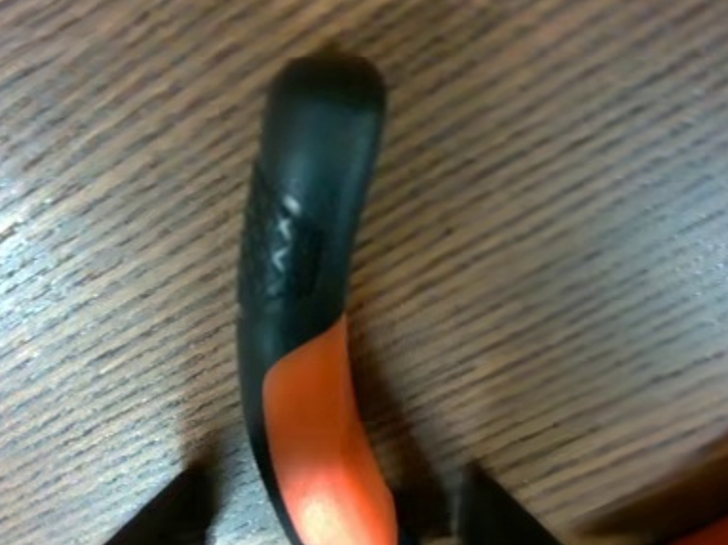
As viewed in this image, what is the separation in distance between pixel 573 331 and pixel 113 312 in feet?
0.201

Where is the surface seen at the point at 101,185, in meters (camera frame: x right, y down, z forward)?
(-0.032, -0.011, 0.073)

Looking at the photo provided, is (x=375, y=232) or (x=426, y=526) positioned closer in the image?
(x=375, y=232)

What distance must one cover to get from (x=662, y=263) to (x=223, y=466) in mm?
67

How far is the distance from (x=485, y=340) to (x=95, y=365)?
53 millimetres

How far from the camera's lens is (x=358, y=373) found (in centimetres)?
8.5

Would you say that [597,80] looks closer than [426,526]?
Yes

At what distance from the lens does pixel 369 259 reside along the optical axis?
0.078m

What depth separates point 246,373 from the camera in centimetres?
7.1

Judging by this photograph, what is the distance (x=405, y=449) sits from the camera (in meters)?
0.091

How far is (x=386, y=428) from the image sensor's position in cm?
8.9

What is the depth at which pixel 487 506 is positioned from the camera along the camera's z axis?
0.081 meters

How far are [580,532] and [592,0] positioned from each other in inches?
3.06

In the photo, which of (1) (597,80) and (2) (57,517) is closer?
(1) (597,80)

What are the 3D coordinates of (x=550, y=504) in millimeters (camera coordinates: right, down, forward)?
(29, 36, 96)

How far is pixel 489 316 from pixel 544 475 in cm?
2.9

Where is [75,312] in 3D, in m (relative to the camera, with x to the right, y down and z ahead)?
(-0.038, 0.005, 0.080)

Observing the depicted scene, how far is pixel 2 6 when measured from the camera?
0.065 meters

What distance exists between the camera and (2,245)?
0.248 ft

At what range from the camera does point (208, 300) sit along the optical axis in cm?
8.0
